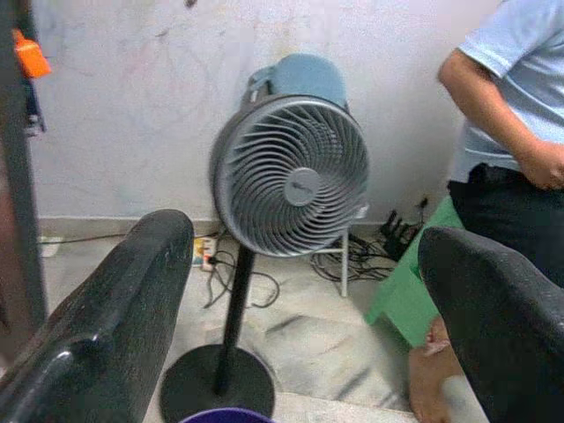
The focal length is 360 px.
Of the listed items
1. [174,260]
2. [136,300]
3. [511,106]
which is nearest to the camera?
[136,300]

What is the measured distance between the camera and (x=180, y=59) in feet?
3.722

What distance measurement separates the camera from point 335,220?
60.0 cm

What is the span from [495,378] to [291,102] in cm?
47.0

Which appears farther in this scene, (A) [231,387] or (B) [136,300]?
(A) [231,387]

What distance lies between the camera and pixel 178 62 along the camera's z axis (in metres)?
1.136

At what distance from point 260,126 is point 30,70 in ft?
1.151

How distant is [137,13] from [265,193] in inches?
32.82

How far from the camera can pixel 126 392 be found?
0.064 m

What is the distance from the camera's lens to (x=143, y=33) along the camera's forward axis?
1061mm

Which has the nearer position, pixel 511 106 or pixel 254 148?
pixel 254 148

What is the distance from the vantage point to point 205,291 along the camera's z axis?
1210 mm

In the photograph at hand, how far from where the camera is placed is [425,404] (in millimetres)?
978

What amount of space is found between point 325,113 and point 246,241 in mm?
228

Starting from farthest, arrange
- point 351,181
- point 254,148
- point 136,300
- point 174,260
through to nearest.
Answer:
point 351,181, point 254,148, point 174,260, point 136,300

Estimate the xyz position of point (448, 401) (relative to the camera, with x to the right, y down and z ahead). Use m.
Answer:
(0.494, 0.564, 1.069)

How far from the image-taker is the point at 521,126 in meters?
0.781

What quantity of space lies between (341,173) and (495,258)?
510 millimetres

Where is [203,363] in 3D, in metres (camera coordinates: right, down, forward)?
(-0.212, 0.400, 0.952)

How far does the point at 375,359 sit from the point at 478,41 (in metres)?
0.927

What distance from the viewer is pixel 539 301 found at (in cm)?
6.2

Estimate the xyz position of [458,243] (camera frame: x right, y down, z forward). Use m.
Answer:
(0.041, 0.007, 0.084)
